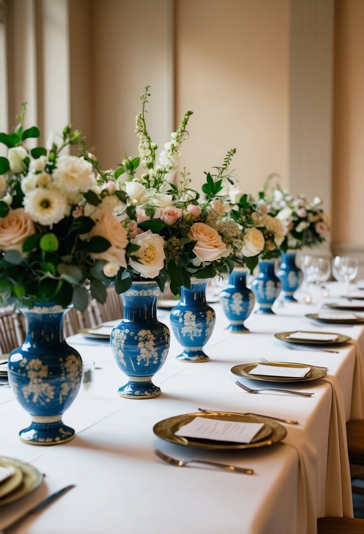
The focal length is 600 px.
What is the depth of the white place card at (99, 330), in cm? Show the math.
Opposite edges: (88, 330), (112, 330)
Actual size ≈ 10.1 cm
Size in the image = 112 - 88 = 24 px
Distance = focal length × actual size / size in the image = 600 × 10.1 / 24 = 252.5 cm
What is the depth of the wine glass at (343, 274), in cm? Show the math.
Opposite edges: (345, 256), (346, 292)
Actual size ≈ 22.0 cm
Size in the image = √((346 - 345)² + (292 - 256)²) = 36 px
Distance = focal length × actual size / size in the image = 600 × 22.0 / 36 = 366.7 cm
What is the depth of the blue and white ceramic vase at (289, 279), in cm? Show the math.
Opposite edges: (281, 254), (296, 301)
Actual size ≈ 31.0 cm
Size in the image = √((296 - 281)² + (301 - 254)²) = 49 px
Distance = focal length × actual size / size in the image = 600 × 31.0 / 49 = 379.6 cm
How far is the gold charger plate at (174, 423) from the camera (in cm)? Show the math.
Opposite edges: (153, 430), (287, 430)
Actual size ≈ 28.8 cm
Size in the image = 287 - 153 = 134 px
Distance = focal length × actual size / size in the image = 600 × 28.8 / 134 = 129.0 cm
